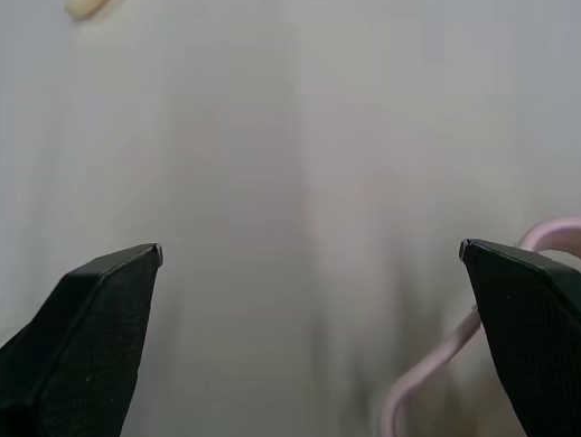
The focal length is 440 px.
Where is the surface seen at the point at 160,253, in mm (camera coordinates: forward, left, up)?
(114, 33, -9)

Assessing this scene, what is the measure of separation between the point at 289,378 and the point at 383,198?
0.069 m

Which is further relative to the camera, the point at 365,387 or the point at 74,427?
the point at 365,387

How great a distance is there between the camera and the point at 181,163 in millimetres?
179

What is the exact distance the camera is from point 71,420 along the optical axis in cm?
6.2

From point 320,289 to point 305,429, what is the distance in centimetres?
4.4

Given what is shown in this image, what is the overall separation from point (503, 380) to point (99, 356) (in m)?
0.073

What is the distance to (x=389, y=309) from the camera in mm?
143

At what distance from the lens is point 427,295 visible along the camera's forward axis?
5.56 inches

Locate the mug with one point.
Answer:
(502, 400)

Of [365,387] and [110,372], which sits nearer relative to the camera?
[110,372]

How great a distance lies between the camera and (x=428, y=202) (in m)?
0.152

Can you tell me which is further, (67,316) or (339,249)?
(339,249)

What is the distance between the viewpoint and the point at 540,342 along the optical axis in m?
0.072

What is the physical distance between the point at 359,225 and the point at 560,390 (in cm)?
9.3

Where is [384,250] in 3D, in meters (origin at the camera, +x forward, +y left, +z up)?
(0.150, -0.032, -0.011)

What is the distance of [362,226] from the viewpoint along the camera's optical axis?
15.5cm

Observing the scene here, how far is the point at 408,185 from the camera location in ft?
0.512
